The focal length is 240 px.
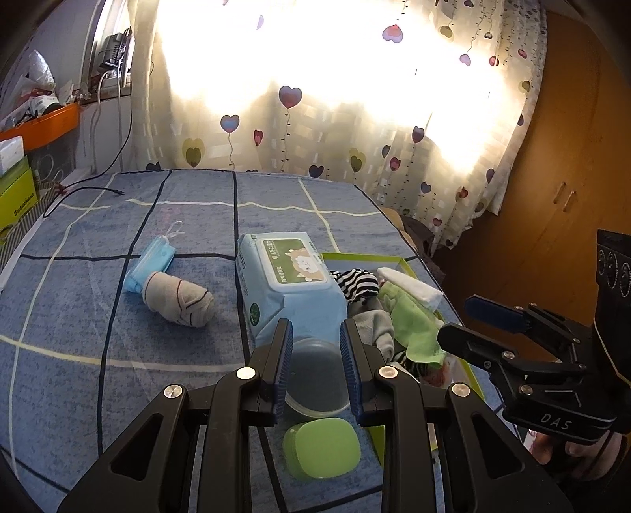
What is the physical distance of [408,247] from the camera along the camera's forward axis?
1.507ft

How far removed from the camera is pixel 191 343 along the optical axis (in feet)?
0.731

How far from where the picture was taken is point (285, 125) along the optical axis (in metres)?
0.589

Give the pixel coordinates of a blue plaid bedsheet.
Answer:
(79,324)

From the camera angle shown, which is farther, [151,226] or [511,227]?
[511,227]

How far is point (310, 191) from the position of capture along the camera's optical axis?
56.2 cm

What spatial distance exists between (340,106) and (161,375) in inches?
27.27

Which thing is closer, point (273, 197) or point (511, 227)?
point (273, 197)

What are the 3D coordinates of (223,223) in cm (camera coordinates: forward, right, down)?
(38.6, -15.1, -7.1)

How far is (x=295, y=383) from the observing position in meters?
0.173

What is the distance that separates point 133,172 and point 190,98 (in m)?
0.224

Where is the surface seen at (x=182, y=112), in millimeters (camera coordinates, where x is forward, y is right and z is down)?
(431, -312, -362)

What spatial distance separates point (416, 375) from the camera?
0.752 feet

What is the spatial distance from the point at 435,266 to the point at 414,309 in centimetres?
67.9

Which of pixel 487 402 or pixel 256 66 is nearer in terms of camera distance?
pixel 487 402

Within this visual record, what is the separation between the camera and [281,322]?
0.114 metres

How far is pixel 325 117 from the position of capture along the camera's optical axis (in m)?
0.563

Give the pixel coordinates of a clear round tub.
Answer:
(316, 379)
